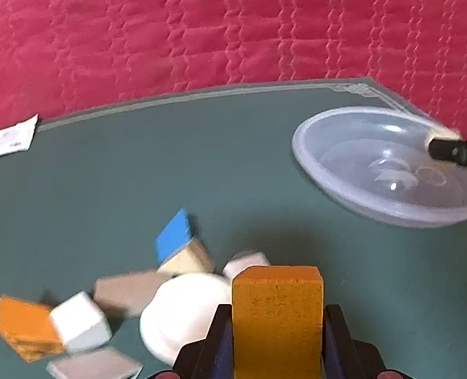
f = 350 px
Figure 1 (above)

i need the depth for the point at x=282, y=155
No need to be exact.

~394 mm.

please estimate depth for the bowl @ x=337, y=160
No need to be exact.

~371 mm.

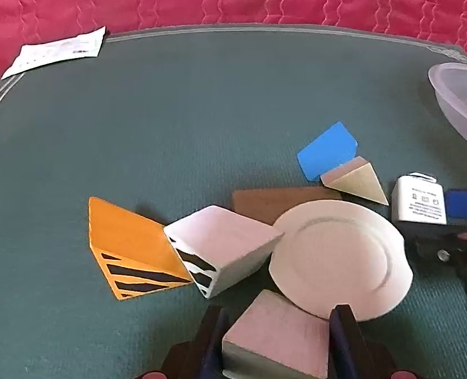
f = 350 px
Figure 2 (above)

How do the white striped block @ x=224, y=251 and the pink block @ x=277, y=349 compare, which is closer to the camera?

The pink block.

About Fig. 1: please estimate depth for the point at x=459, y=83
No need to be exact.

~712 mm.

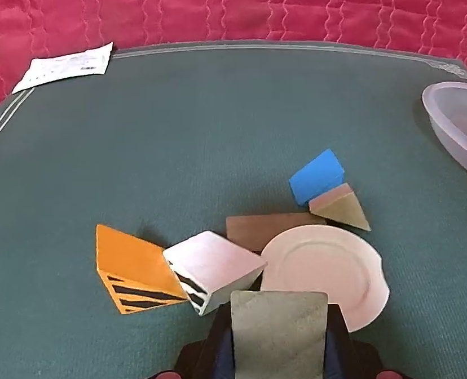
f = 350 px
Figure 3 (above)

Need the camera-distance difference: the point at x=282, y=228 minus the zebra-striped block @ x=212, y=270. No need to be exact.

~42 mm.

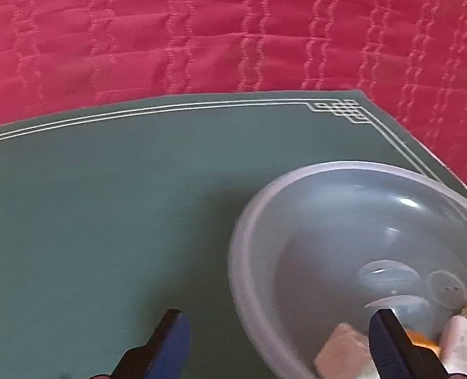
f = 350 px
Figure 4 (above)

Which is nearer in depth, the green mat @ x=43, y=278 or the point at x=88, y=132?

The green mat @ x=43, y=278.

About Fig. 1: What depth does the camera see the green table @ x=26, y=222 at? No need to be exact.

~314 mm.

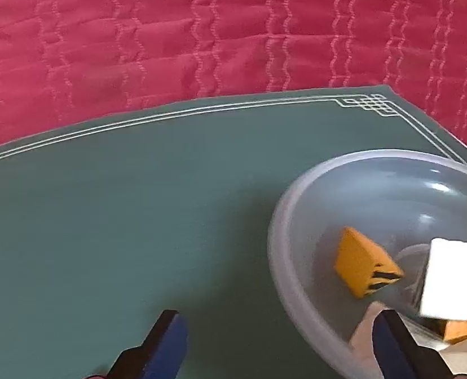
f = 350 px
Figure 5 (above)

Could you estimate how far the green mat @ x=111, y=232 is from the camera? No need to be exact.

~261 mm.

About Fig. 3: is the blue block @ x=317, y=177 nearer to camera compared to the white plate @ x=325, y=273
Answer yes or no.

No.

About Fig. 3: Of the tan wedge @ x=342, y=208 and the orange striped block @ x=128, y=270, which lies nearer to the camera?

The orange striped block.

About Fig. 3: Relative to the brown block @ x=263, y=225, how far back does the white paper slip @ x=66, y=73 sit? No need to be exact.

~233 mm.

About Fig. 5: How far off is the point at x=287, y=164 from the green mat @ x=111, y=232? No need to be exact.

~170 mm.

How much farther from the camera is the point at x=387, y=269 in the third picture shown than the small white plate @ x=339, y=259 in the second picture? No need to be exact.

44 mm.

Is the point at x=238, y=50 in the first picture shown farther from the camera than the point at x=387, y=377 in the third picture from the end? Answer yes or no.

Yes.

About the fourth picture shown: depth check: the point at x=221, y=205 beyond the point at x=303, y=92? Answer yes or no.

No.

